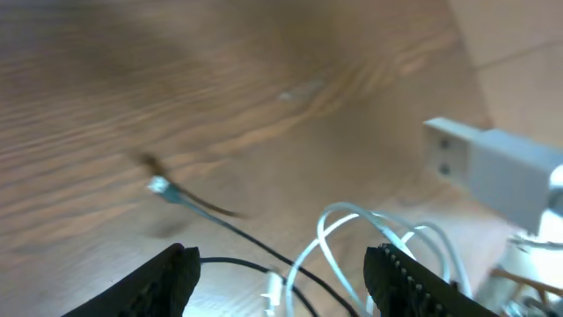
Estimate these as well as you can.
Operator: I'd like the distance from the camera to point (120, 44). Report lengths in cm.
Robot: Maybe 29.4cm.
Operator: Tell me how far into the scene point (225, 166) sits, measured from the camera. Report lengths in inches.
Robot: It's about 13.2in away.
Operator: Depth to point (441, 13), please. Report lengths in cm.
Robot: Somewhere near 62.7cm.
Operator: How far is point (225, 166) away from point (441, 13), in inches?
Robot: I get 23.9in.
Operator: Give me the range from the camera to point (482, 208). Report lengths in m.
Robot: 0.610m or so.
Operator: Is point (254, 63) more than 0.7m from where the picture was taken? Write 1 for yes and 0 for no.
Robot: 0
